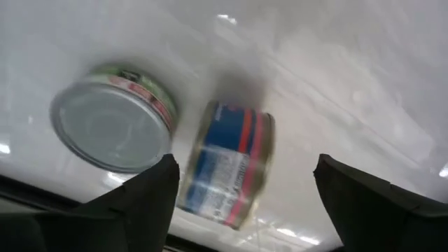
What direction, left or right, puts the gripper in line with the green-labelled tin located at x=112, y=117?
left
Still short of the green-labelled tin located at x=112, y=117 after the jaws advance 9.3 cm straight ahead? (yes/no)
No
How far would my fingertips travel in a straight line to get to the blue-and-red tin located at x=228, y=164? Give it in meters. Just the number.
0.010
